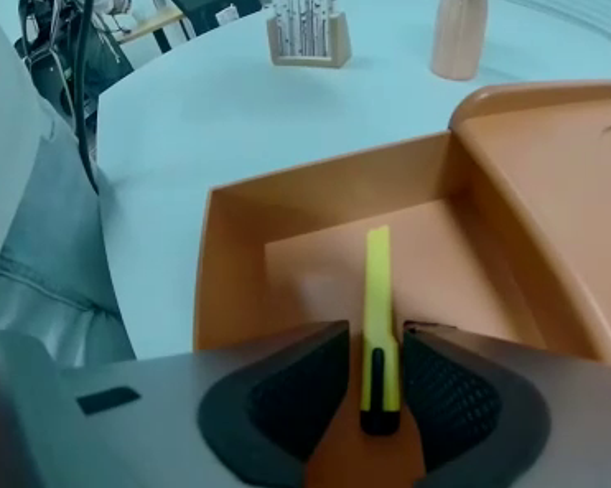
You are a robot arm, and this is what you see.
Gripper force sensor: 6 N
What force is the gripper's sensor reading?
6 N
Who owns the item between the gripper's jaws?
I can't tell from the photo who owns it.
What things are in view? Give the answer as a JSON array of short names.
["yellow and black utility knife", "orange box", "gripper jaws", "pale table", "small holder with patterned sides", "pinkish bottle-like object"]
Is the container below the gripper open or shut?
It is open at the top.
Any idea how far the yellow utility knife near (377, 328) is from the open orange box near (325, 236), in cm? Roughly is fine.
6
